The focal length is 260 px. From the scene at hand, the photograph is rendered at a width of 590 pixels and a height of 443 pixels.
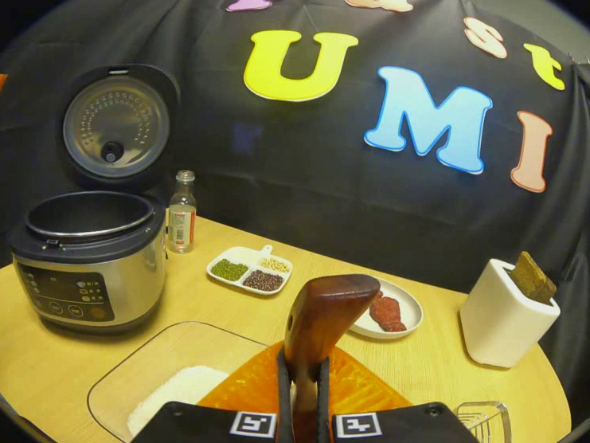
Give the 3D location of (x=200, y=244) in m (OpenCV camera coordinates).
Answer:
(-0.242, 0.063, 0.617)

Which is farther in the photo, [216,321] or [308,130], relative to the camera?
[308,130]

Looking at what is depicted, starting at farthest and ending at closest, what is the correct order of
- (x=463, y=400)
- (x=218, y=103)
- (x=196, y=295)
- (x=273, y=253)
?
(x=218, y=103)
(x=273, y=253)
(x=196, y=295)
(x=463, y=400)

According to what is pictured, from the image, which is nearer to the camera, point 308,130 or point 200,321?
point 200,321

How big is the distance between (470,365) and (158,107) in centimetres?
70.9

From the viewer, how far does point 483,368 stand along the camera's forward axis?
0.285 metres

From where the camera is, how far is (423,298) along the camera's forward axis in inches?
20.80

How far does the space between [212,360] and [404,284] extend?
0.496 metres

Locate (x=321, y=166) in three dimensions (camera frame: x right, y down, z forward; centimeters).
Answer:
(7.7, -18.7, 73.9)

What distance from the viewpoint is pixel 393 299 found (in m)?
0.484

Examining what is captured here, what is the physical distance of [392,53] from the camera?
0.596m

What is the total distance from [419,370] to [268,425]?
1.211ft

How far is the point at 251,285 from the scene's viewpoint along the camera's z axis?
464 mm

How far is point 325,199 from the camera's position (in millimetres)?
766

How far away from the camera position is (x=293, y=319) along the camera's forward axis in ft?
0.312

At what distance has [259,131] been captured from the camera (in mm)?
731

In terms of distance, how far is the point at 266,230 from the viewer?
0.825 m

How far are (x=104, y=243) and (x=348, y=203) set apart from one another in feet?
2.154

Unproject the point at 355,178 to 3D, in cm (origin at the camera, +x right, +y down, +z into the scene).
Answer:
(17.8, -14.7, 73.2)

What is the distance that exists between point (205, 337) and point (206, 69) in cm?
88.3

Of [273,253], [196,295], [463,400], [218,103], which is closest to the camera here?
[463,400]

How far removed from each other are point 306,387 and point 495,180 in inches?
35.01
